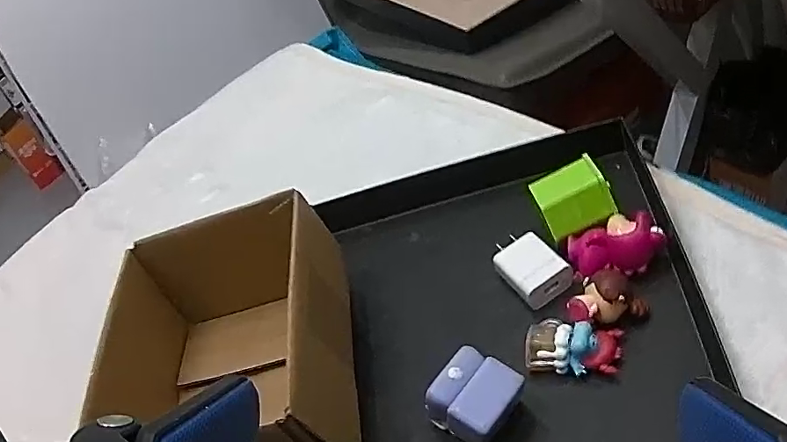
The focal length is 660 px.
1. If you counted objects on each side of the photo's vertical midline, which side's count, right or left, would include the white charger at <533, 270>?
Right.
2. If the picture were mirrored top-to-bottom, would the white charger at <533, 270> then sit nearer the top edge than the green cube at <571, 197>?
Yes.
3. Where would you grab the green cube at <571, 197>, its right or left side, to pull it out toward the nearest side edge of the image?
Right.
